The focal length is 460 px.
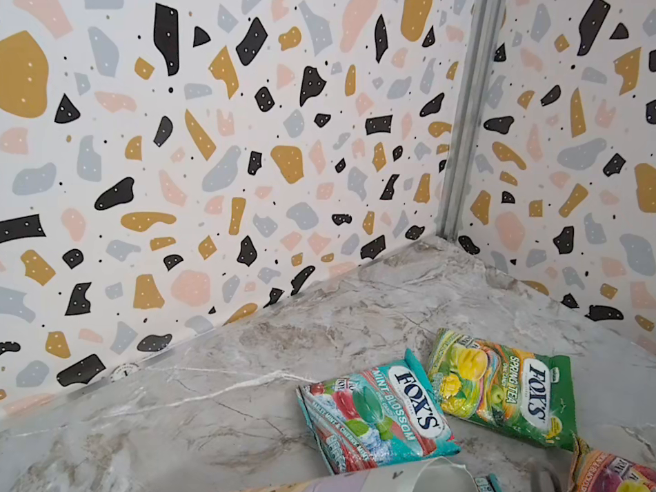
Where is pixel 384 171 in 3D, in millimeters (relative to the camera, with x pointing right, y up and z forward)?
(84, 101, 773)

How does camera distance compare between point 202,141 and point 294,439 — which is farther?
point 202,141

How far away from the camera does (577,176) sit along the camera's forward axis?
729 mm

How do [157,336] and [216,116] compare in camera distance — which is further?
[157,336]

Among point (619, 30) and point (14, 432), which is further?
point (619, 30)

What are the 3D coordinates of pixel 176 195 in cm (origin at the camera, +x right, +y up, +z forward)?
(-18.7, 5.3, 56.7)

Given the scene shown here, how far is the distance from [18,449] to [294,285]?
1.421ft

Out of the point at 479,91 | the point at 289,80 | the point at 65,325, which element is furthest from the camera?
the point at 479,91

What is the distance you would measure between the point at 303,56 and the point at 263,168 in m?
0.132

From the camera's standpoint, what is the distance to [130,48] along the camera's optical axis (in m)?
0.485

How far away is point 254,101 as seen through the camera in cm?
58.9

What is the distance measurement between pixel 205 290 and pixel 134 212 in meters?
0.148

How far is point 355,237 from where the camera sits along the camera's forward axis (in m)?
0.789

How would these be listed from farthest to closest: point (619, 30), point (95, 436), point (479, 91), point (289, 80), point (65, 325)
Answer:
point (479, 91)
point (619, 30)
point (289, 80)
point (65, 325)
point (95, 436)

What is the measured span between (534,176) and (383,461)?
51.5cm

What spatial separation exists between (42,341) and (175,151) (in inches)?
10.46

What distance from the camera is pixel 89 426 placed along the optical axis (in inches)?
19.19

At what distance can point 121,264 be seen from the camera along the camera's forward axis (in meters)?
0.550

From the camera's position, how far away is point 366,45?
664mm

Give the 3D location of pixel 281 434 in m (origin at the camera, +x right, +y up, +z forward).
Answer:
(-0.053, -0.199, 0.492)

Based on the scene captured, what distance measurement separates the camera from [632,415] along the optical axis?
1.754ft

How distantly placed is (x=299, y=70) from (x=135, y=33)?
203 mm

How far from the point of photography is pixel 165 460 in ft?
1.491
